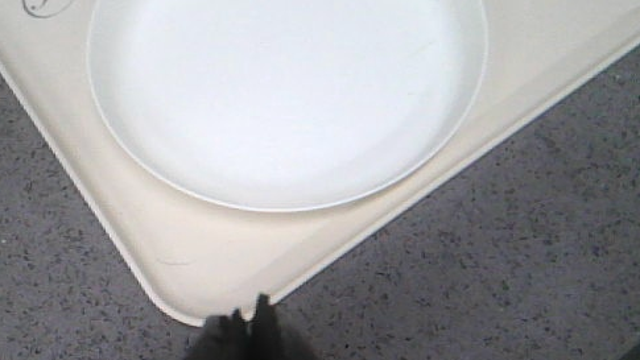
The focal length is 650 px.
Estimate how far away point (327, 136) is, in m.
0.299
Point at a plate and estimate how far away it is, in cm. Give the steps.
Location: (280, 67)
Edge pixels: (89, 68), (483, 68)
Apparent size = 483 - 89 = 394 px
True size ≈ 18.0 cm
Depth = focal length × true size / apparent size = 650 × 18.0 / 394 = 29.7 cm
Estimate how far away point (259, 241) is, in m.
0.281
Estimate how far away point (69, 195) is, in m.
0.300
